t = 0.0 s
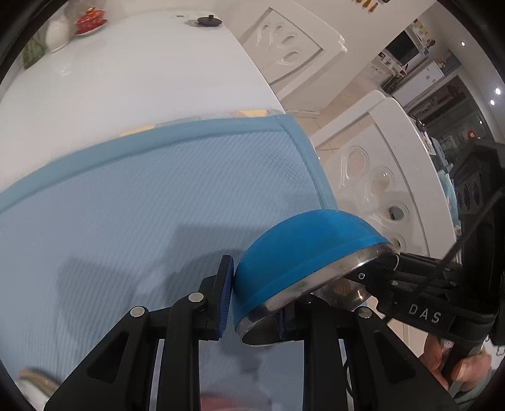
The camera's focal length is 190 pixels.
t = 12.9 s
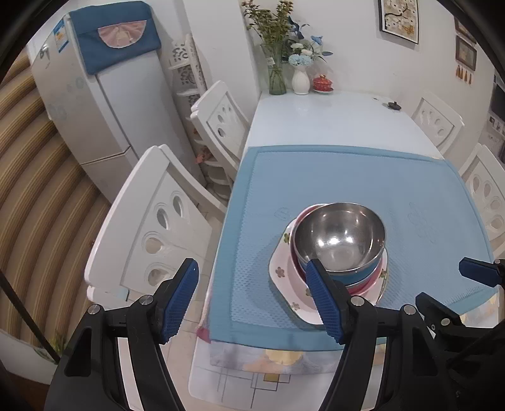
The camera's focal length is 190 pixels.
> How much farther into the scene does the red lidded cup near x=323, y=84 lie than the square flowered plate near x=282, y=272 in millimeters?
472 millimetres
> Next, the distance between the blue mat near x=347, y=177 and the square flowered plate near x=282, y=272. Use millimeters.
292 millimetres
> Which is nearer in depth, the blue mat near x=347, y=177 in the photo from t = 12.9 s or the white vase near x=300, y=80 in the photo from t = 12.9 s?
the blue mat
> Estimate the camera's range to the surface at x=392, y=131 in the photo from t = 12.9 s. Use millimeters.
530 millimetres
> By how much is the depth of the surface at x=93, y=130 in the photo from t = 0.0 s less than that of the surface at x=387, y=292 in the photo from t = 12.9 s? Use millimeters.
58 millimetres
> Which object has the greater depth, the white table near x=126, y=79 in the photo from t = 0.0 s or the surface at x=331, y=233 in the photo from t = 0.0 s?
the white table near x=126, y=79 in the photo from t = 0.0 s
